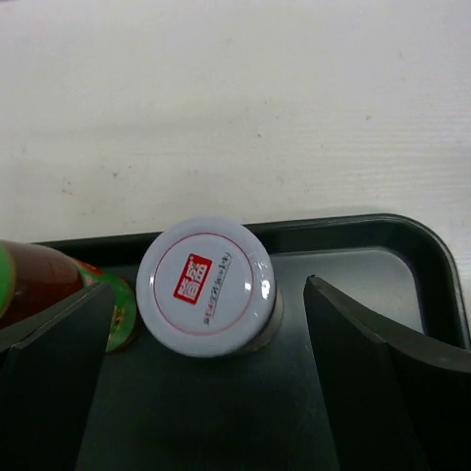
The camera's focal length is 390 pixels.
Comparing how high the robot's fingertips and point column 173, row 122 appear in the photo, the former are lower.
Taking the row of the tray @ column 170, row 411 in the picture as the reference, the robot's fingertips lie above it.
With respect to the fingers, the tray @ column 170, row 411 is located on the left.
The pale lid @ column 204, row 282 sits 0.017 m from the gripper's fingertips.
